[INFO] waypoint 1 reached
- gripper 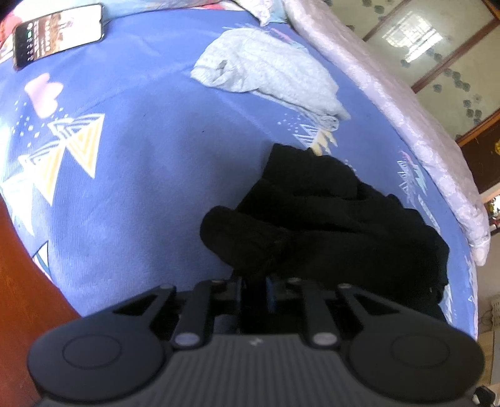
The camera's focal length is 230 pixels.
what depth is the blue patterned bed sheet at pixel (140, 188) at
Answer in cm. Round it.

18 cm

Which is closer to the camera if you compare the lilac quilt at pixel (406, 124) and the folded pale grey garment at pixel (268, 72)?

The folded pale grey garment

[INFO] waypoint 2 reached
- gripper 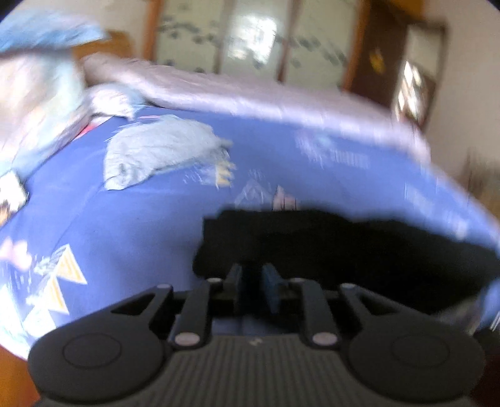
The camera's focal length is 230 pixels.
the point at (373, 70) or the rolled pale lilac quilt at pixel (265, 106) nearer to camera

The rolled pale lilac quilt at pixel (265, 106)

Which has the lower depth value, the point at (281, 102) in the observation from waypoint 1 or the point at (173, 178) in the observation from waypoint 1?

The point at (173, 178) in the observation from waypoint 1

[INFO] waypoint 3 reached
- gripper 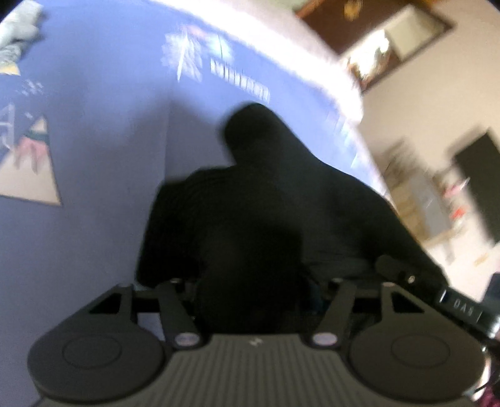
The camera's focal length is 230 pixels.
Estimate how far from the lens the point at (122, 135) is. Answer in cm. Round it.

22 cm

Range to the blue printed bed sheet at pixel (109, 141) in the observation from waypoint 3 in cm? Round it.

20 cm

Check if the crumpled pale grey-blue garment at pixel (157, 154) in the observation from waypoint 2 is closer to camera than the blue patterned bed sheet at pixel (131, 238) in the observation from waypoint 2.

No

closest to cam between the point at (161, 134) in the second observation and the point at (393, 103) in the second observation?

The point at (161, 134) in the second observation

